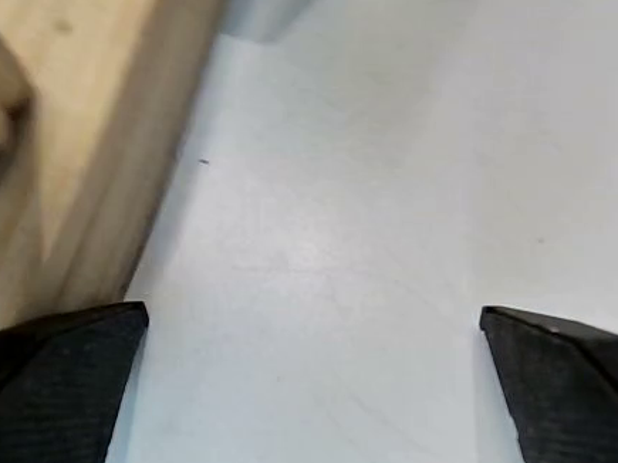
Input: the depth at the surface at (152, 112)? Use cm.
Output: 10.6 cm from the camera.
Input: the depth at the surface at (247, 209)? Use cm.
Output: 11.0 cm from the camera.
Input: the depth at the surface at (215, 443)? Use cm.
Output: 8.9 cm from the camera.
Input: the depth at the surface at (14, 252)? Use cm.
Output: 8.0 cm from the camera.
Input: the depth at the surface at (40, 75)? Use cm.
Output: 9.2 cm from the camera.
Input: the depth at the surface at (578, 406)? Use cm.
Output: 6.4 cm from the camera.
